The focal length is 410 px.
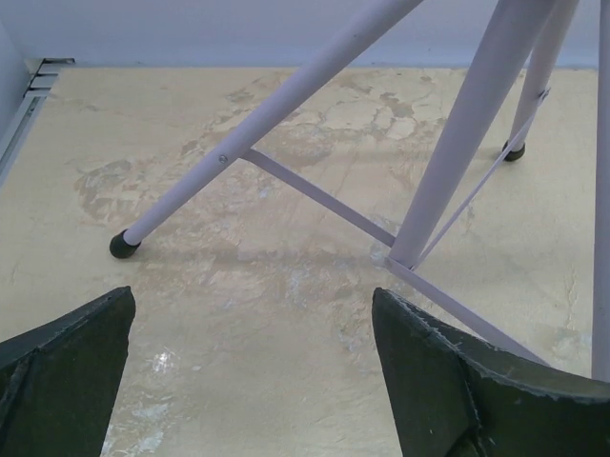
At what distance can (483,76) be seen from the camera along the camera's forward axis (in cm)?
17.4

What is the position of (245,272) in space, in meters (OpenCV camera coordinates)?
(-0.048, 0.036, 0.326)

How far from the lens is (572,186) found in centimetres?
41.5

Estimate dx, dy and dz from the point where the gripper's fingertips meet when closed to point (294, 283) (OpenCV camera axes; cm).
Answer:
(1.1, 1.8, 17.7)

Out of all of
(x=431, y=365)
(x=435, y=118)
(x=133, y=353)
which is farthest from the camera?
(x=435, y=118)

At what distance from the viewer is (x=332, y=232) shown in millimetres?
357

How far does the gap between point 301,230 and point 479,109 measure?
19.7 centimetres

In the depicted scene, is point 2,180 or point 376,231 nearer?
point 376,231

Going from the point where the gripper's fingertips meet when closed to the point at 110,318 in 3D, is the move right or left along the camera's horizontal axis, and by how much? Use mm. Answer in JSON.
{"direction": "left", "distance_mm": 40}

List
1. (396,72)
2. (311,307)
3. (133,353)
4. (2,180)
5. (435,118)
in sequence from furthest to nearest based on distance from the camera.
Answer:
(396,72) → (435,118) → (2,180) → (311,307) → (133,353)

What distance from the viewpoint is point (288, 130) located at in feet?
1.427

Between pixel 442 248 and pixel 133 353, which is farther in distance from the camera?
pixel 442 248

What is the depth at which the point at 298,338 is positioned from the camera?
11.70 inches

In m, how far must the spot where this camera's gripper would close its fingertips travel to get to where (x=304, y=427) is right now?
0.154

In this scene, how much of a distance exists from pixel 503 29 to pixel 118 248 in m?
0.285

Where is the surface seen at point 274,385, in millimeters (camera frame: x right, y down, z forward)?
(-21, 106, 275)

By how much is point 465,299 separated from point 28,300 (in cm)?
33.8

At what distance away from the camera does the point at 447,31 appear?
527 mm

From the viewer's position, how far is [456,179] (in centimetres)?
21.9

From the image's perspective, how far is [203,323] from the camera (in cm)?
29.8

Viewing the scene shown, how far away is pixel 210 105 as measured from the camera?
45.2cm

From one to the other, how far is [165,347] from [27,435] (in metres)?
0.215

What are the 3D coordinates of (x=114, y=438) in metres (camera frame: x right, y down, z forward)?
(-0.120, 0.132, 0.246)

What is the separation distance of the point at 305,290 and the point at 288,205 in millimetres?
88

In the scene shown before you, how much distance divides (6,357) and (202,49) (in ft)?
1.649

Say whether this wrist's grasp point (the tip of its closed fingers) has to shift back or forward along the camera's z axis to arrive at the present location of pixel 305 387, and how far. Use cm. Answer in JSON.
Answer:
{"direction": "forward", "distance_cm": 12.9}
